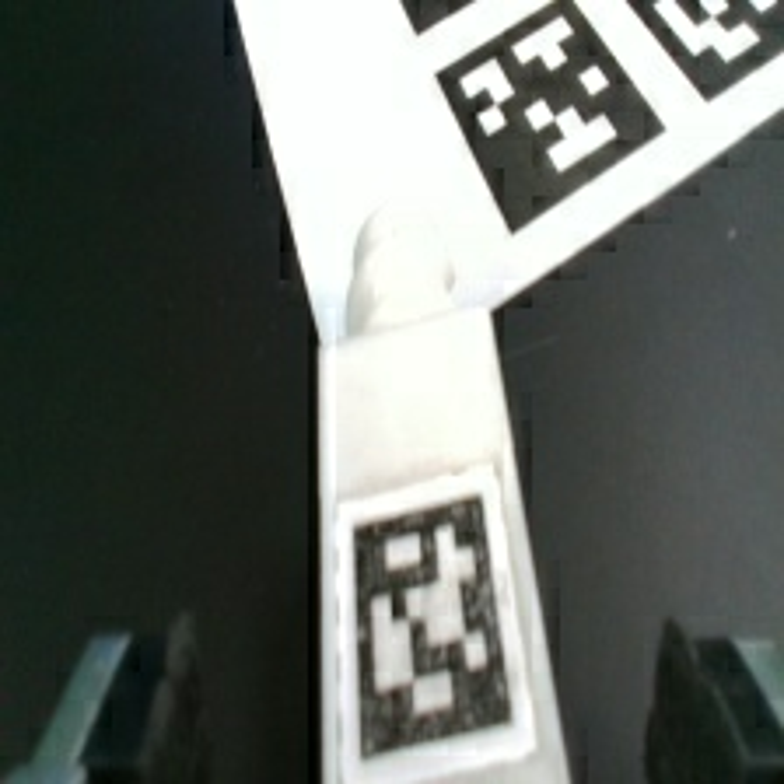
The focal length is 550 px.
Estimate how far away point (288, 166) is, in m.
0.166
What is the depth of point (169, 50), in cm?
19.9
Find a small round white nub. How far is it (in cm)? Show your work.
Position in the image: (404, 274)
Edge pixels: (355, 271), (449, 271)
Size in the image = 449 − 355 = 94 px
Actual size ≈ 1.9 cm
Distance from the camera = focal length × actual size ÷ size in the image = 550 × 1.9 ÷ 94 = 11.1 cm
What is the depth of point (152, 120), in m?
0.184
